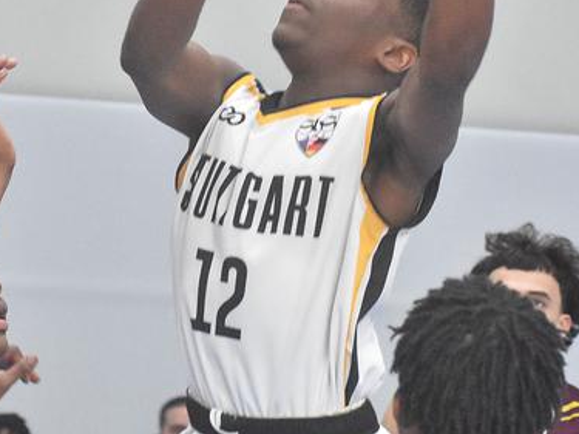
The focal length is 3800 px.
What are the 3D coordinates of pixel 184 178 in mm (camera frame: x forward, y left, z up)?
(6518, 180, 66)

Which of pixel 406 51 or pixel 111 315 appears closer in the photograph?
pixel 406 51

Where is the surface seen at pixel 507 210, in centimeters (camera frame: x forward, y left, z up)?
(1261, -72, 2)

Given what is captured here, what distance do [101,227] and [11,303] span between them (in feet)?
1.30

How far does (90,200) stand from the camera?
39.2ft

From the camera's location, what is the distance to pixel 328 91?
21.0 feet

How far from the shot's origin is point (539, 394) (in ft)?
14.2

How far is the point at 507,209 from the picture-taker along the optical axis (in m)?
12.6

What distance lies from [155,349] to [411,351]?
25.2 feet

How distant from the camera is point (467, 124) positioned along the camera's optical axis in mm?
12558

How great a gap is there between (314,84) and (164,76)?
310 millimetres

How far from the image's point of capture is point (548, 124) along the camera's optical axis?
1274 centimetres

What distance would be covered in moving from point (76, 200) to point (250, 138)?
18.4 feet

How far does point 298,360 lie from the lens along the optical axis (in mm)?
6044

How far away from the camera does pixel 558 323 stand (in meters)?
8.64

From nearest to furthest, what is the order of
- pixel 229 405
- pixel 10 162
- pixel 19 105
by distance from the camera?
pixel 10 162
pixel 229 405
pixel 19 105

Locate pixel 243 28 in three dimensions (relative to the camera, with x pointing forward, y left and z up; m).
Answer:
(12.16, 0.15, 0.60)

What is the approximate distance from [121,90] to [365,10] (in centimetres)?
563

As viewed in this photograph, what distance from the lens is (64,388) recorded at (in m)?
11.9

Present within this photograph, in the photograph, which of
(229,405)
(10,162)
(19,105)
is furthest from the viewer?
(19,105)

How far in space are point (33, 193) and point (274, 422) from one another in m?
5.89

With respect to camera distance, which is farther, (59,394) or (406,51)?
(59,394)
